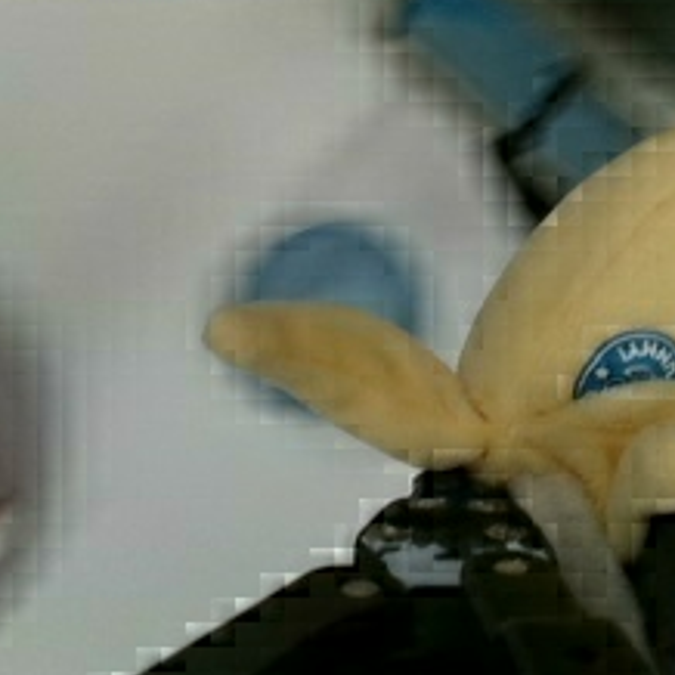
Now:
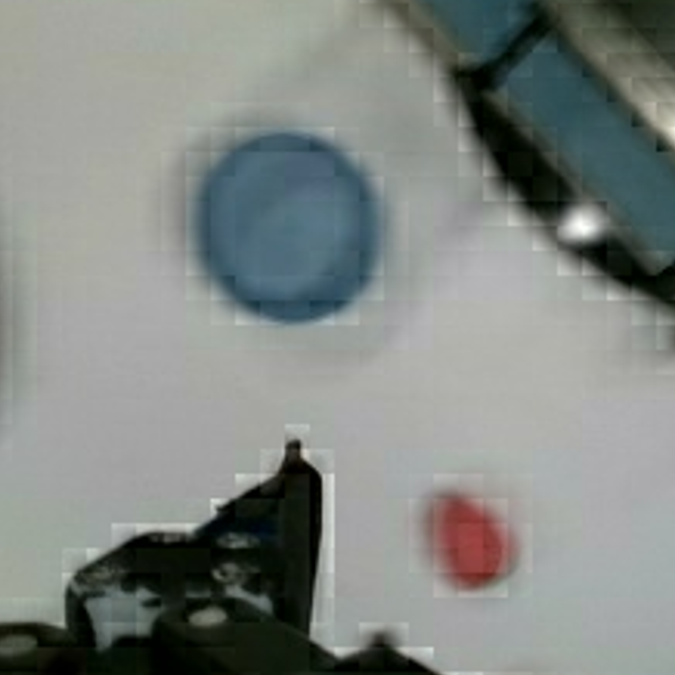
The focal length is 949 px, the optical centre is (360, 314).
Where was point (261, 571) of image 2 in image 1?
on the gripper
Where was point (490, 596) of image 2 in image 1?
hidden
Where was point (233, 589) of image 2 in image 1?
on the gripper
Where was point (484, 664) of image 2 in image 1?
hidden
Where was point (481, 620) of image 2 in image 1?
hidden
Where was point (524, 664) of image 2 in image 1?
hidden
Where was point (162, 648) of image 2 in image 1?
on the gripper
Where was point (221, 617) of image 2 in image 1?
on the gripper
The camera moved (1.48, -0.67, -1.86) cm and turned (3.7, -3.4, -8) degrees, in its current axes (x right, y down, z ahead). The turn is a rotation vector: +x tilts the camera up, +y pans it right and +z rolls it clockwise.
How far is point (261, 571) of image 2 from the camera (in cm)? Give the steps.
In image 1: it moves with the camera, so can't triangulate
Estimated depth ≈ 11.3 cm
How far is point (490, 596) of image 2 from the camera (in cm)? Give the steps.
In image 1: hidden, so can't triangulate
Estimated depth ≈ 54.7 cm
